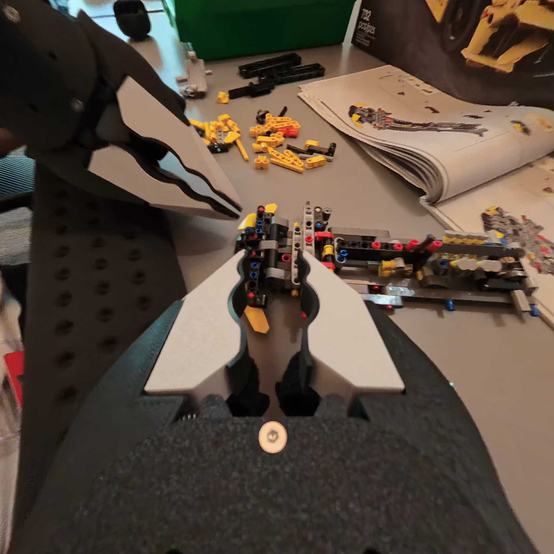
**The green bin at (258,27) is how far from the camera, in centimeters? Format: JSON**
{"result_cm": 35.3}

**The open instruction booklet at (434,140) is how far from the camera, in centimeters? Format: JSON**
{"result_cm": 23.8}

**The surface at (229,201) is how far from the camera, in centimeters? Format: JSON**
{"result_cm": 18.1}

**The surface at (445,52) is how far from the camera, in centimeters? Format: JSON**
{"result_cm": 31.9}

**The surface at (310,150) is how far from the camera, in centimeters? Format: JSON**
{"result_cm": 26.7}

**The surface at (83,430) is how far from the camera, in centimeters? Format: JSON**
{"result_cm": 5.4}

